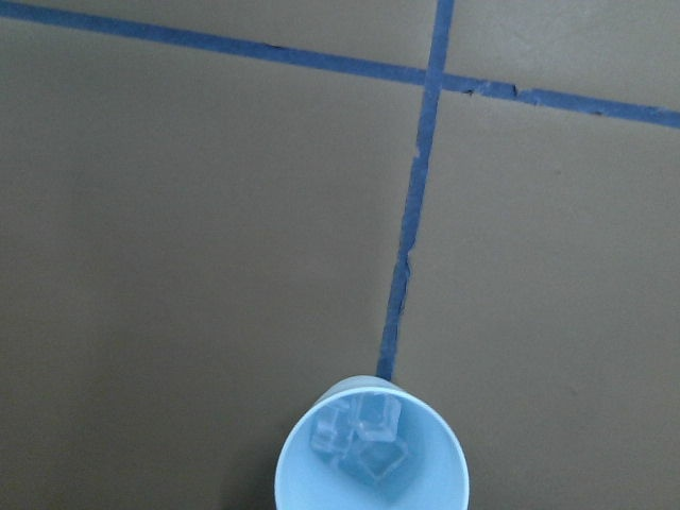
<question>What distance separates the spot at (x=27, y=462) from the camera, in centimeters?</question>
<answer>~27.6 centimeters.</answer>
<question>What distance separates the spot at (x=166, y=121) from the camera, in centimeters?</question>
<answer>~28.7 centimeters.</answer>
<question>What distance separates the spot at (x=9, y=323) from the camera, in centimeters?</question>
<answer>~28.0 centimeters.</answer>
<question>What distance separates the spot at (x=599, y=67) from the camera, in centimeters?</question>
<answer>~28.9 centimeters.</answer>
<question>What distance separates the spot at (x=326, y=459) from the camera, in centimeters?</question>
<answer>~26.5 centimeters.</answer>
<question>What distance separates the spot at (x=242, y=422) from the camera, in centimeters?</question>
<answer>~27.7 centimeters.</answer>
